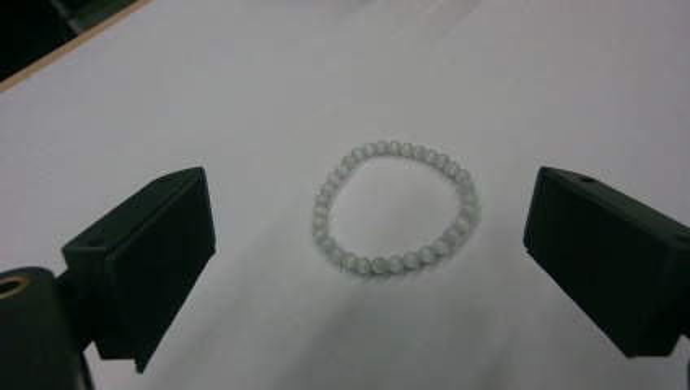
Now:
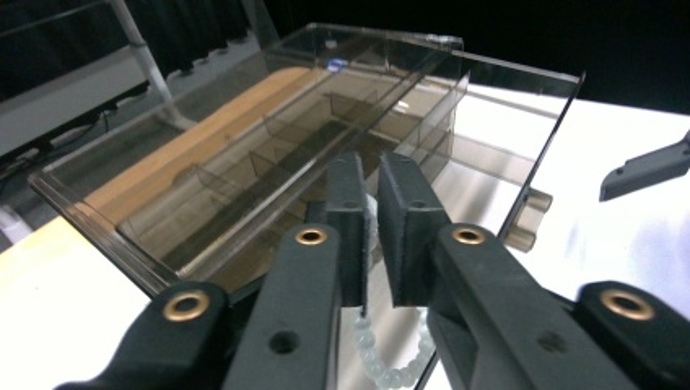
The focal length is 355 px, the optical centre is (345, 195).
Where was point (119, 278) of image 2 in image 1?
out of view
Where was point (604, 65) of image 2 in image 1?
out of view
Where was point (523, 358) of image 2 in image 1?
on the gripper
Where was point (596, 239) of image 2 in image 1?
out of view
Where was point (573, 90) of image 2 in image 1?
out of view
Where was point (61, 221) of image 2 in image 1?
out of view
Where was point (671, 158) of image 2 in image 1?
out of view
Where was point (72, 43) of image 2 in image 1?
out of view
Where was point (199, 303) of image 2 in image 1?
on the gripper
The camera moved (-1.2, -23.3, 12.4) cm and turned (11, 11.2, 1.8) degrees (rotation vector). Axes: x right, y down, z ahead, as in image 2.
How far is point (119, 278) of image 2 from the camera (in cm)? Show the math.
Match in image 1: out of view, so can't triangulate
Estimated depth ≈ 25.5 cm
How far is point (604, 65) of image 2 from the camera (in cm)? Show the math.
Match in image 1: out of view, so can't triangulate
Estimated depth ≈ 61.5 cm
